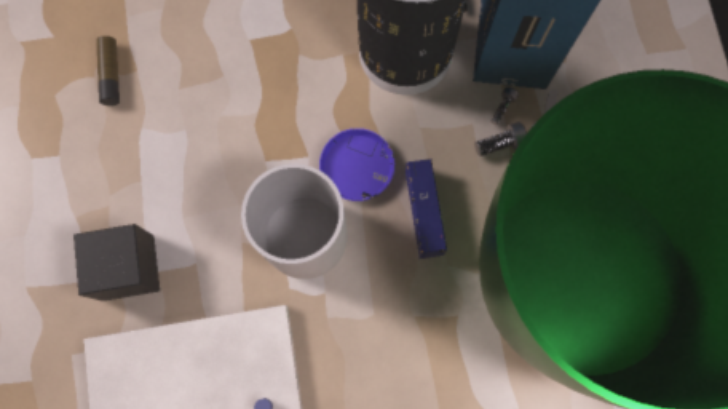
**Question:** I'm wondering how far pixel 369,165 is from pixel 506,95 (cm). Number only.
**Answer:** 11

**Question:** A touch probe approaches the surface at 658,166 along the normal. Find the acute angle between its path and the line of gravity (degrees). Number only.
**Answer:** 82

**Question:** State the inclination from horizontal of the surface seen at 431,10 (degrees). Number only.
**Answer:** 90

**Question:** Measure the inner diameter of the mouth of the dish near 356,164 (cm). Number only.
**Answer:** 5

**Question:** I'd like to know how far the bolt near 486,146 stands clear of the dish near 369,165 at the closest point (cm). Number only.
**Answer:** 6

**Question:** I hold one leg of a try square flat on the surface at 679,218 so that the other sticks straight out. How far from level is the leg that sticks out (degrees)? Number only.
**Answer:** 10

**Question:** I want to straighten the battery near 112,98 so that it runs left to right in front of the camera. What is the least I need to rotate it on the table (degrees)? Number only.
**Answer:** 83

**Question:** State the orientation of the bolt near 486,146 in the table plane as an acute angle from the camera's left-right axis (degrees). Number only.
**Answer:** 19

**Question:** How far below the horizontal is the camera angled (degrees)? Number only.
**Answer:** 76

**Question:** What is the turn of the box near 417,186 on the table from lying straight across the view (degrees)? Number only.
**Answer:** 82

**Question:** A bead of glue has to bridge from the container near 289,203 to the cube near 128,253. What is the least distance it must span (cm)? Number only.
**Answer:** 7

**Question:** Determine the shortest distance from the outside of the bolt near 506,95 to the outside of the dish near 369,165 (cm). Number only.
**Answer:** 8

